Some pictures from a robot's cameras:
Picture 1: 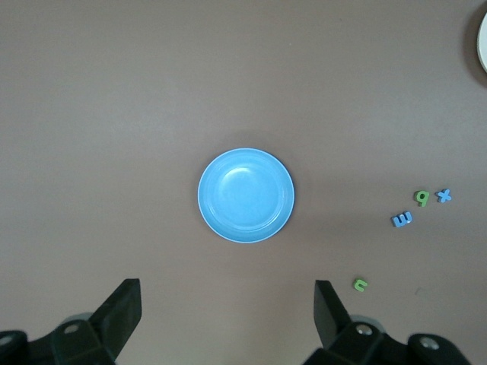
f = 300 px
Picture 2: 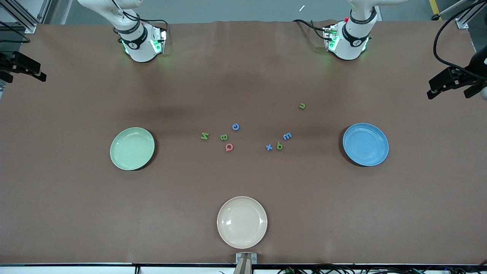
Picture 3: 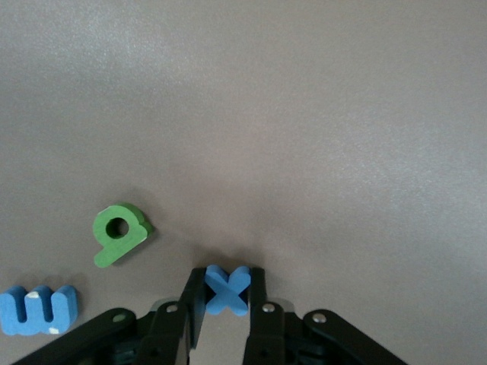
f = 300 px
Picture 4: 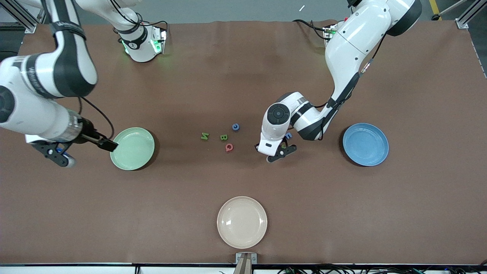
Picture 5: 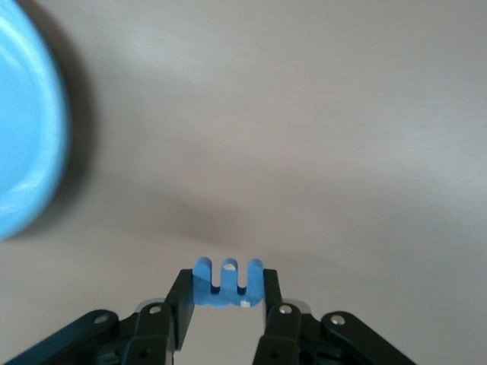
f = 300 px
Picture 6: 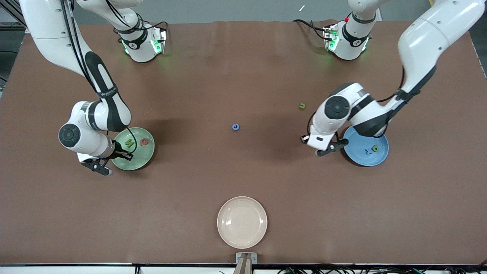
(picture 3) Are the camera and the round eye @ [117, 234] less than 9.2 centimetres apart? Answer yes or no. No.
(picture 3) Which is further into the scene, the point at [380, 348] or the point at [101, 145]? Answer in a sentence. Of the point at [380, 348] and the point at [101, 145], the more remote from the camera is the point at [101, 145].
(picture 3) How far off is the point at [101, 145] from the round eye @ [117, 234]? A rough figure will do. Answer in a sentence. The round eye @ [117, 234] and the point at [101, 145] sit about 5 centimetres from each other.
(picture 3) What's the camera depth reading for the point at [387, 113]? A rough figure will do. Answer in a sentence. The distance from the camera to the point at [387, 113] comes out to 14 centimetres.
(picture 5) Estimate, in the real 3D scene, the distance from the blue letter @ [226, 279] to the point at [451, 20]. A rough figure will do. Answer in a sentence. Taking depth into account, the blue letter @ [226, 279] and the point at [451, 20] are 20 centimetres apart.
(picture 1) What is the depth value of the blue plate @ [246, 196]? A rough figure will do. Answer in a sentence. The distance between the lens and the blue plate @ [246, 196] is 63 centimetres.
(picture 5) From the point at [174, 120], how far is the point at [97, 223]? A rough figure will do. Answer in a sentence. The point at [174, 120] and the point at [97, 223] sit about 10 centimetres from each other.
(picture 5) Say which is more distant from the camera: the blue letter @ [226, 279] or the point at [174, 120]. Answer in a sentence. As for the blue letter @ [226, 279] and the point at [174, 120], the farther away is the point at [174, 120].
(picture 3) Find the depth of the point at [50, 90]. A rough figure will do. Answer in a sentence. The distance from the camera to the point at [50, 90] is 14 centimetres.
